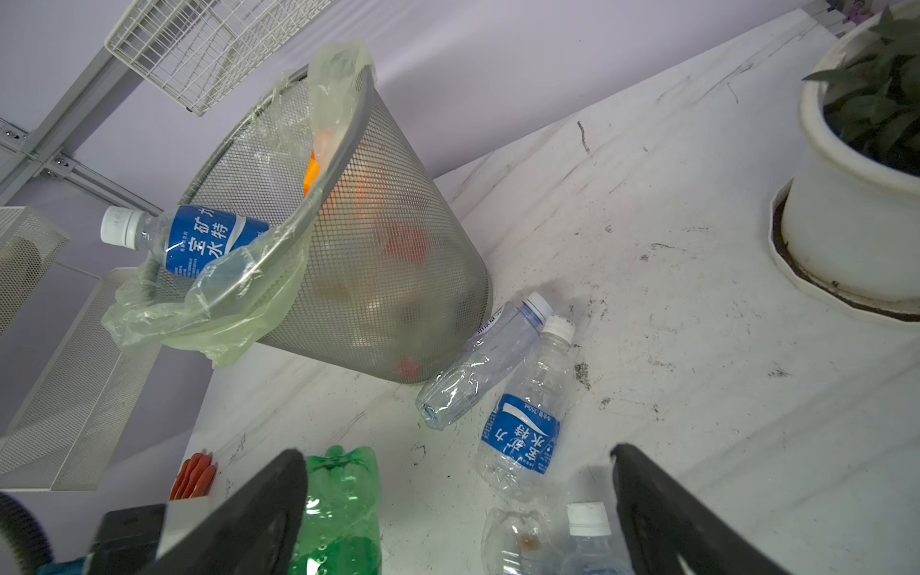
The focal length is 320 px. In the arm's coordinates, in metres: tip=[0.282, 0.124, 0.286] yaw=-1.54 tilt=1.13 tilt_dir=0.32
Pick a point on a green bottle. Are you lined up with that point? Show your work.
Green bottle: pixel (337, 547)
Going straight down, the gripper lands at: (606, 489)
Error right in the image ≈ -0.160 m
Error up in the image ≈ -0.033 m
Image right, in the arm's axes = (cos(yaw), sin(yaw)) = (cos(-1.54), sin(-1.54)) = (0.031, -1.000)
Image up, in the arm's axes = (-sin(yaw), cos(yaw)) = (1.000, 0.031)
Move = error right × image right + error up × image up = -0.160 × (0.031, -1.000) + (-0.033) × (1.000, 0.031) = (-0.038, 0.159) m
Target = tip + move = (0.282, 0.124) + (-0.038, 0.159) = (0.244, 0.283) m
Length of the move = √((-0.038)² + 0.159²) = 0.163 m
Lined up (within 0.02 m)? 0.163 ≥ 0.02, so no
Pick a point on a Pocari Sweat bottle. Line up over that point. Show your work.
Pocari Sweat bottle: pixel (522, 426)
Going straight down, the gripper lands at: (606, 489)
Error right in the image ≈ -0.054 m
Error up in the image ≈ 0.047 m
Image right, in the arm's axes = (cos(yaw), sin(yaw)) = (cos(-1.54), sin(-1.54)) = (0.031, -1.000)
Image up, in the arm's axes = (-sin(yaw), cos(yaw)) = (1.000, 0.031)
Move = error right × image right + error up × image up = -0.054 × (0.031, -1.000) + 0.047 × (1.000, 0.031) = (0.045, 0.055) m
Target = tip + move = (0.282, 0.124) + (0.045, 0.055) = (0.327, 0.179) m
Length of the move = √(0.045² + 0.055²) = 0.071 m
Already lined up (within 0.02 m)? 0.071 ≥ 0.02, so no
